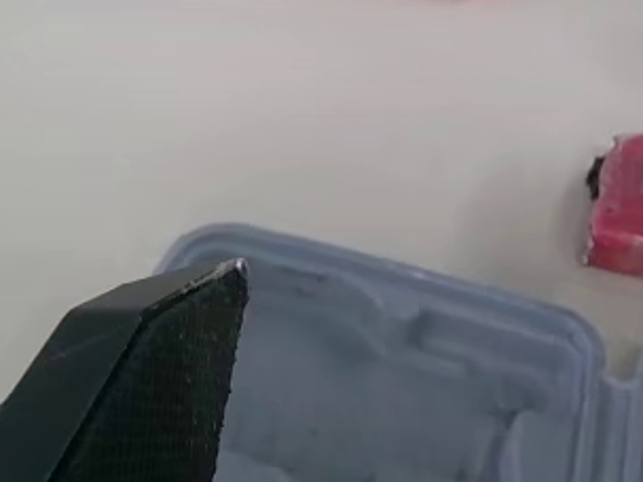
Seen from the camera, the point at column 483, row 332 lies at a depth of 22.1 centimeters.
The z-distance from the camera to the point at column 468, row 390 is 21.7 centimeters.
From the lens, the point at column 322, row 390 is about 22.2 centimeters away.
The camera's distance to the point at column 599, row 246 is greater than its distance to the point at column 371, row 474 by 4.6 centimeters.
The segment joining the point at column 633, row 476 and the point at column 483, row 332 has a length of 5.5 centimeters.
The Euclidean distance from the point at column 468, row 390 to the point at column 599, row 246 measures 6.9 centimeters.
The depth of the point at column 633, row 476 is 18.5 centimeters.
The point at column 345, row 440 is at a depth of 21.1 centimeters.
